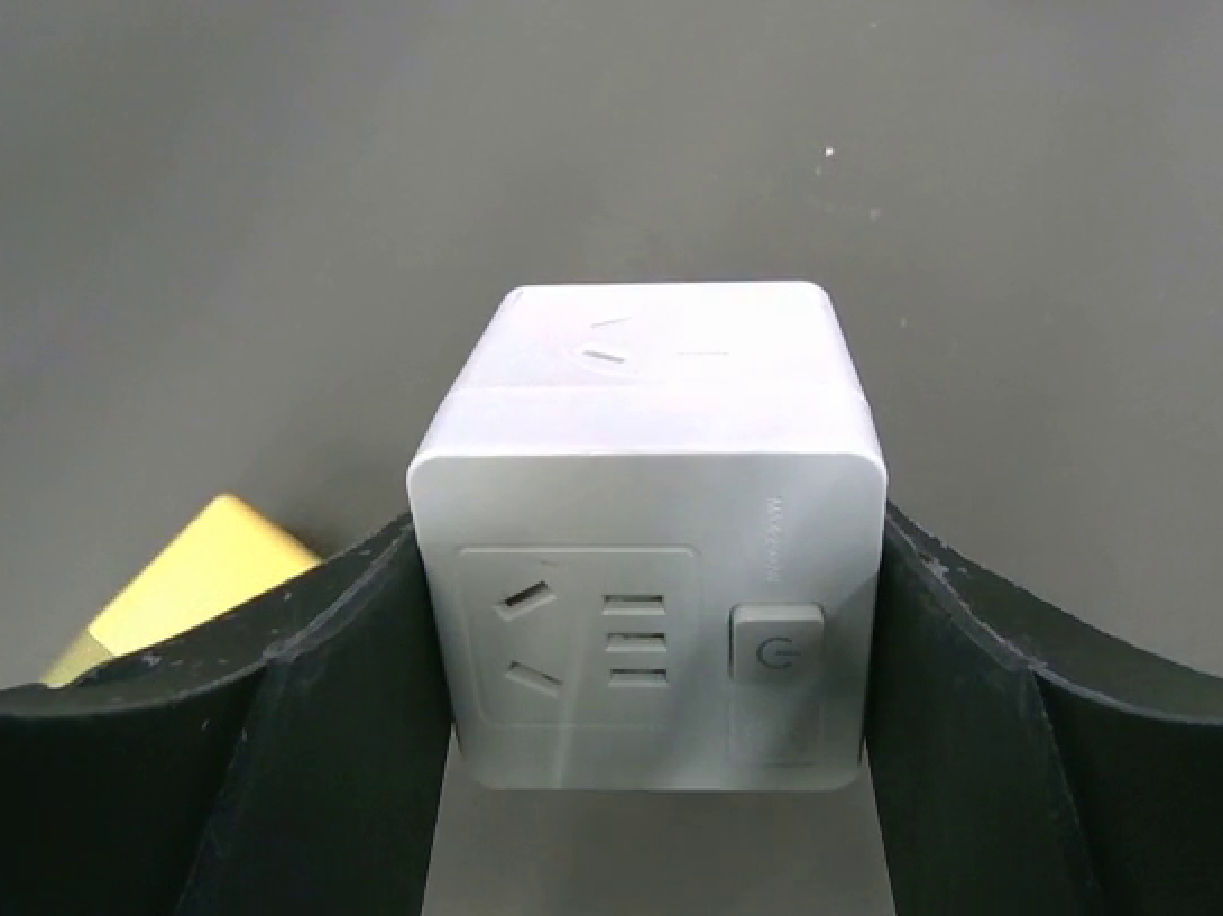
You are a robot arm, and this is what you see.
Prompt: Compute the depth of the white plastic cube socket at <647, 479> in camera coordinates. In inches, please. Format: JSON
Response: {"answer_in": 4.1}

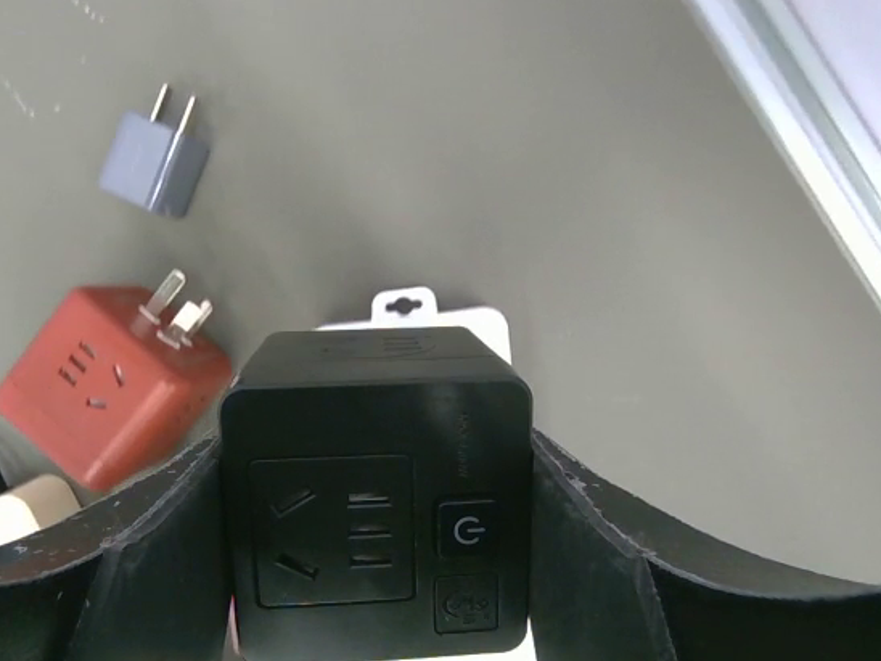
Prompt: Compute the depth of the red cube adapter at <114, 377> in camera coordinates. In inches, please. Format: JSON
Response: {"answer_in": 8.7}

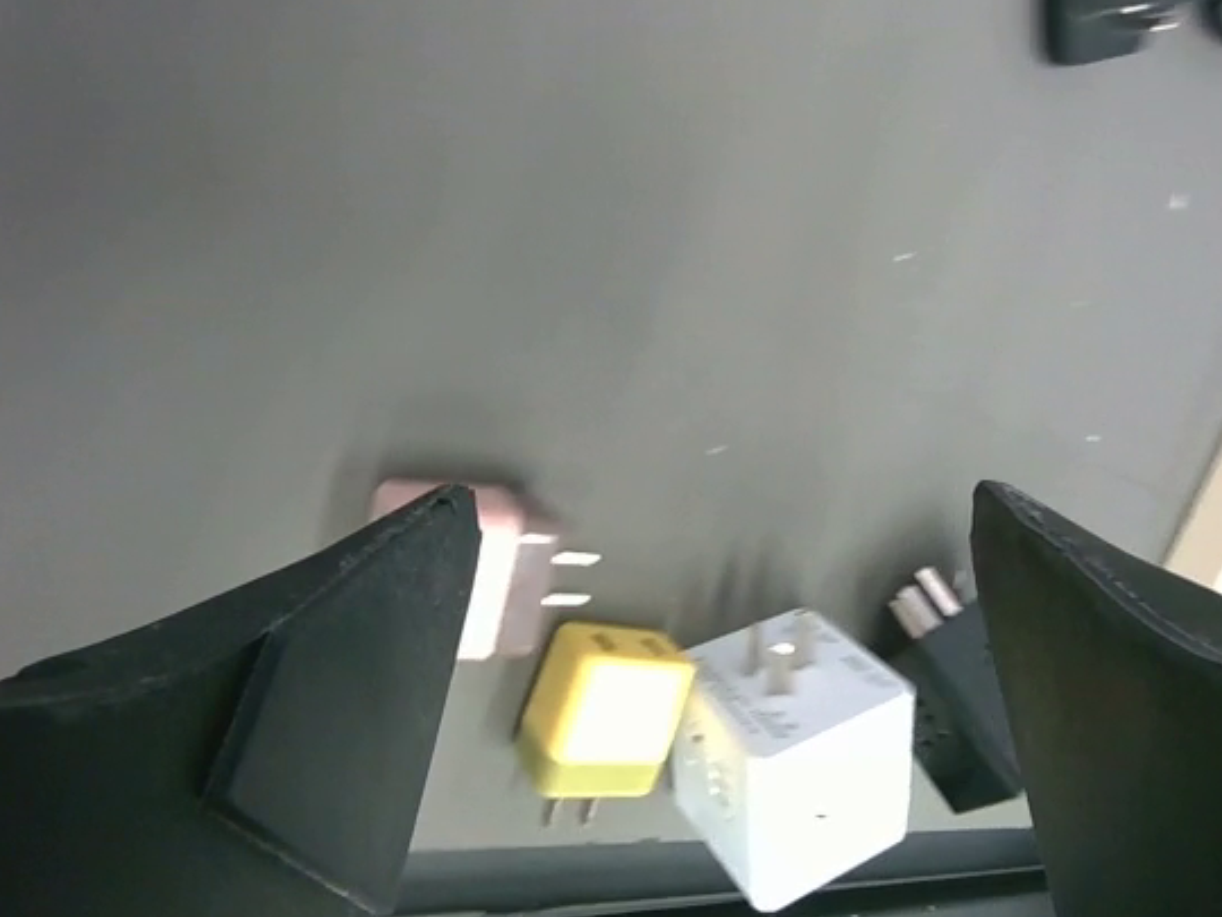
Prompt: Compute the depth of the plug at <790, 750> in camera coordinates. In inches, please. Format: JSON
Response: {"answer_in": 9.9}

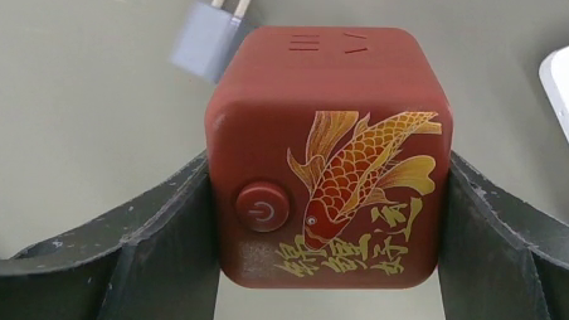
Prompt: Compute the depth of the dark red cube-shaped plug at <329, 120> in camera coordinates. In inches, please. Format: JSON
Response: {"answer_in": 4.3}

